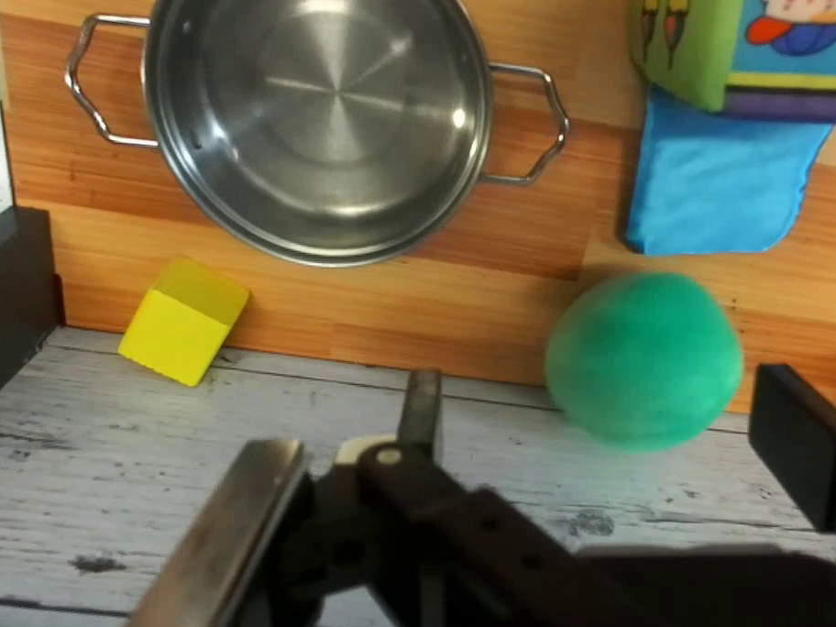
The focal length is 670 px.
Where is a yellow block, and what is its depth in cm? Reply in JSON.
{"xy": [183, 320], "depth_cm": 23.2}
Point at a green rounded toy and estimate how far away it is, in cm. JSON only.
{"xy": [645, 363], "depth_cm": 21.9}
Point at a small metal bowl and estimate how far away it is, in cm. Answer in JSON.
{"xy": [324, 119], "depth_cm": 22.3}
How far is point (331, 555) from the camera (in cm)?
10.7
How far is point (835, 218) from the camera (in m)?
0.257
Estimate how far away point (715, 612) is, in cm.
8.5
